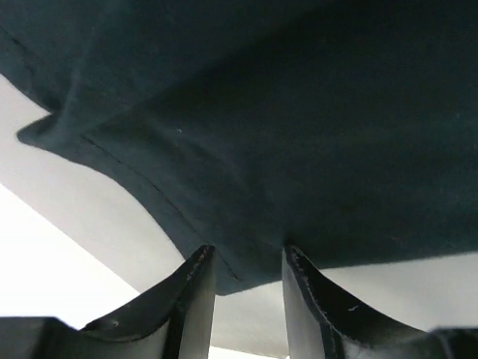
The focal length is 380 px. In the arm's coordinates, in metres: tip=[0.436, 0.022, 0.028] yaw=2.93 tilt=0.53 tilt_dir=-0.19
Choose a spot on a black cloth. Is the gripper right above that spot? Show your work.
Black cloth: pixel (358, 118)
Going straight down, the gripper lands at: (251, 249)
Gap right in the picture ≈ 0.028 m
Gap up in the picture ≈ 0.075 m
Picture right, in the arm's axes = (cos(yaw), sin(yaw)) = (cos(2.93), sin(2.93)) = (-0.978, 0.210)
Picture up, in the arm's axes = (-sin(yaw), cos(yaw)) = (-0.210, -0.978)
Move = gap right · picture right + gap up · picture up = 0.028 · (-0.978, 0.210) + 0.075 · (-0.210, -0.978) = (-0.043, -0.067) m
Goal = tip + move = (0.436, 0.022) + (-0.043, -0.067) = (0.393, -0.045) m
Length of the move = √((-0.043)² + (-0.067)²) = 0.080 m
Lined up (within 0.02 m)? 0.080 ≥ 0.02, so no
